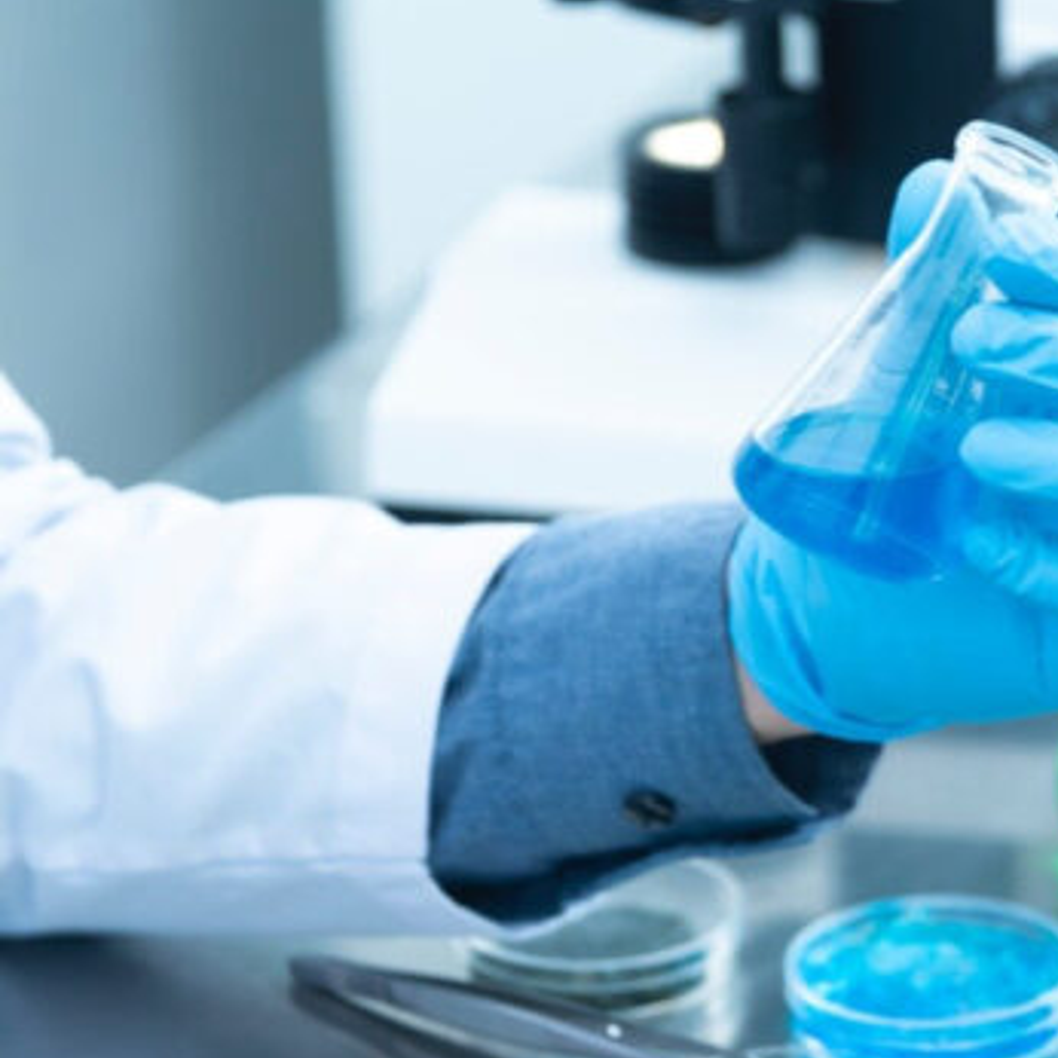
Would you mind estimating how wide the gray shirt cuff at 610,720 is, in m? Number only.
0.081
What depth would a depth sensor at the camera report for the blue nitrile glove at 1047,524, in m? Number only.
0.918
Compute the depth of the gray shirt cuff at 610,720 in camera coordinates. Use m. Number only.
1.036
how far is it the gray shirt cuff at 610,720 to the blue nitrile glove at 1047,524
Use m. Number only.
0.154
